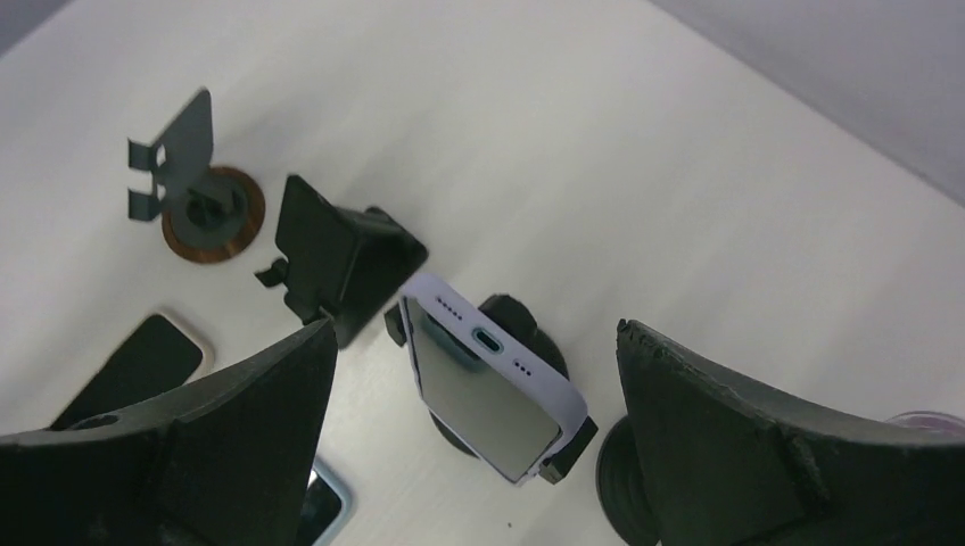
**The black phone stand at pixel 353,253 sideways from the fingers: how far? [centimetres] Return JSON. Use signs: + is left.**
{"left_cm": 7.8}

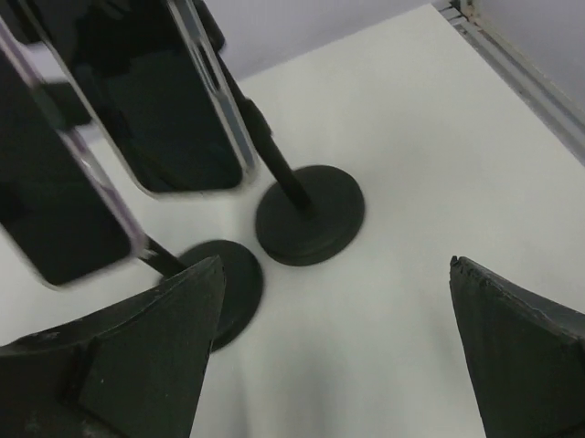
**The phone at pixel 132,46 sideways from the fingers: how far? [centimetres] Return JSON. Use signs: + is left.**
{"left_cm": 7.8}

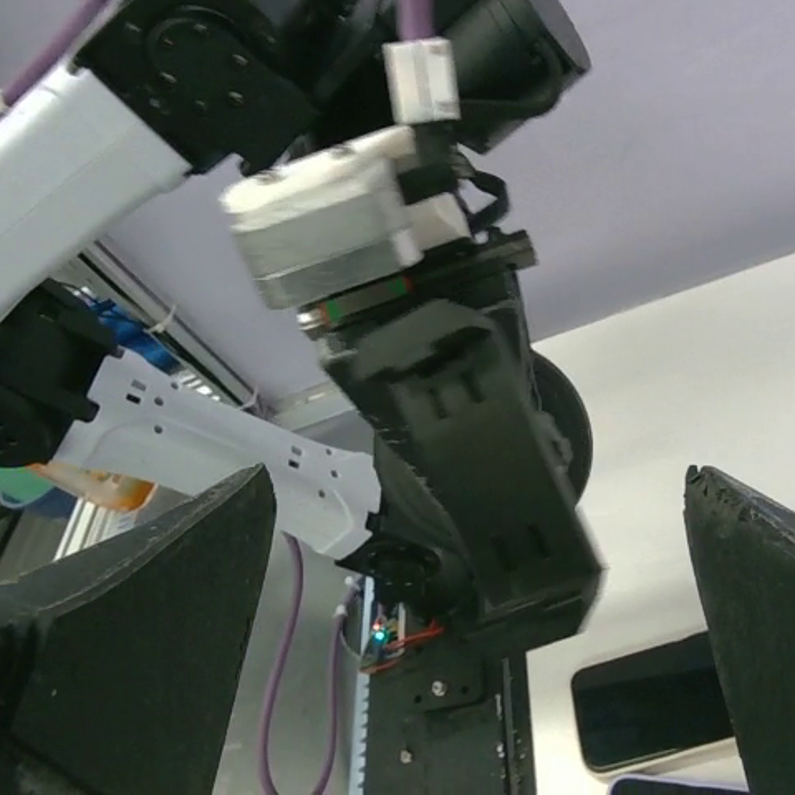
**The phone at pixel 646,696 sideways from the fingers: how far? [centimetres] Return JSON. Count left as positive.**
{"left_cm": -11.1}

